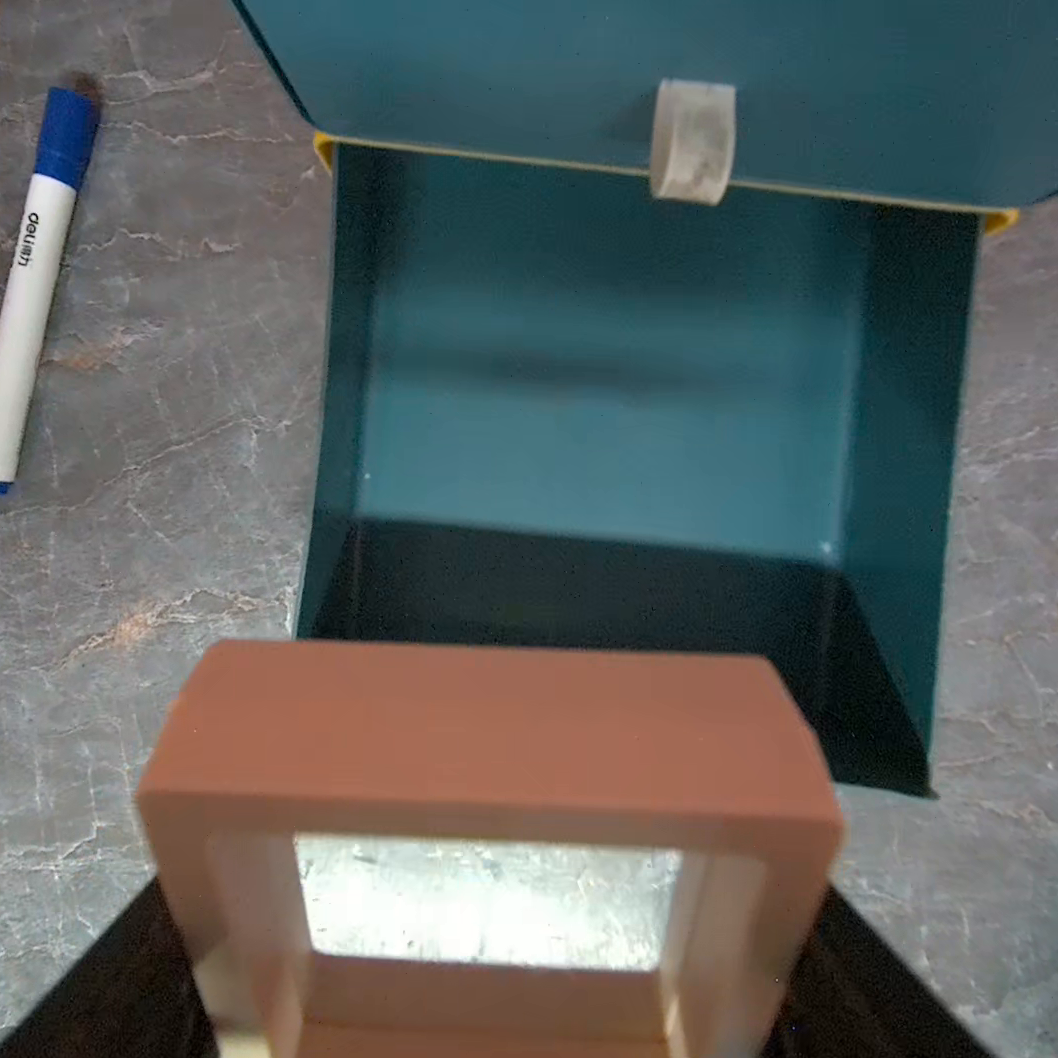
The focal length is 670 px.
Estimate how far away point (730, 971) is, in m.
0.066
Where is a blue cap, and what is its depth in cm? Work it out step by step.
Pixel: (67, 131)
Endpoints: (56, 179), (76, 93)
Span in the image = sqrt((76 - 56)^2 + (179 - 93)^2) = 88 px
Actual span ≈ 3.1 cm
Distance from the camera = focal length * actual span / span in the image = 670 * 3.1 / 88 = 23.6 cm
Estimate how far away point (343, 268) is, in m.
0.206
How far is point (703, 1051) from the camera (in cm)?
6.9
